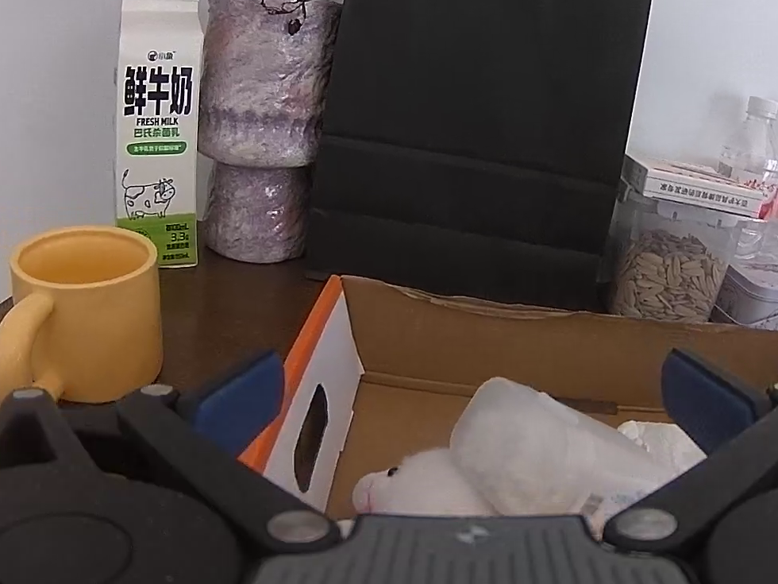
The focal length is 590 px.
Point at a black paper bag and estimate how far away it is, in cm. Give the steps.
Position in the image: (486, 106)
Endpoints: (336, 39), (634, 90)
Size in the image = sqrt((634 - 336)^2 + (90 - 39)^2) = 302 px
Physical size: about 24.9 cm
Depth = focal length * physical size / size in the image = 590 * 24.9 / 302 = 48.6 cm
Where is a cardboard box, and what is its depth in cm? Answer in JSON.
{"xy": [541, 321], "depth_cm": 35.5}
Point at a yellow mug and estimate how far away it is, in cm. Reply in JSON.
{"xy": [85, 313], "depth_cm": 26.1}
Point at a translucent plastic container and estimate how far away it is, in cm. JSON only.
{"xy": [541, 444], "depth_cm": 21.2}
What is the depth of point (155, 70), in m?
0.41
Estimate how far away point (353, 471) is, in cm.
27.9
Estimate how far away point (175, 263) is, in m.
0.47
